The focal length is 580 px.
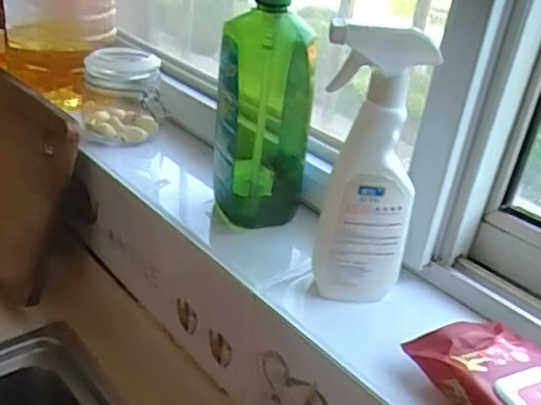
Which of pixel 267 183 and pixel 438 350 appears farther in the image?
pixel 267 183

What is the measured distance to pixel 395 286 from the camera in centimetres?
52.8

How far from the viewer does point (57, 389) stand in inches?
28.33

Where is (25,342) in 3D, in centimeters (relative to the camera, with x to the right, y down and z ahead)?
(-30.5, 17.4, 71.7)

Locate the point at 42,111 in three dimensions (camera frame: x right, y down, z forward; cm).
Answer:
(-27.1, -10.8, 68.4)

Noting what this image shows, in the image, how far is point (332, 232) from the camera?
0.496 m

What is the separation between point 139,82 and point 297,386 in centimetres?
42.4

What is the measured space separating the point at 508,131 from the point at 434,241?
0.119m

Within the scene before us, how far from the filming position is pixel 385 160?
0.455 meters

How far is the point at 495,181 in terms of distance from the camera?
545 mm

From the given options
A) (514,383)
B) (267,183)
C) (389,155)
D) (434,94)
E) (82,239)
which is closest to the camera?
(514,383)

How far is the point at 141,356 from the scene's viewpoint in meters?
0.723

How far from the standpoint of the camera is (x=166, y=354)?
674 millimetres

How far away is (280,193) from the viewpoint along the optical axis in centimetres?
62.9

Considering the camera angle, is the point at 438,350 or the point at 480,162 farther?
the point at 480,162

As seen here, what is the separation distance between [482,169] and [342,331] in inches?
7.60

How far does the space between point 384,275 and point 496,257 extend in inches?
5.49

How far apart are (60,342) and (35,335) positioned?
3.4cm

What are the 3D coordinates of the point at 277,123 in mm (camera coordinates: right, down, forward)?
(8, -94, 679)

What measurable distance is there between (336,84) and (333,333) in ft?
0.692

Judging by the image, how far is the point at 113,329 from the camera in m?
0.774

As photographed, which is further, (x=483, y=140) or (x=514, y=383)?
(x=483, y=140)

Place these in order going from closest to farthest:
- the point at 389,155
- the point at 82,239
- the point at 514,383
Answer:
the point at 514,383, the point at 389,155, the point at 82,239
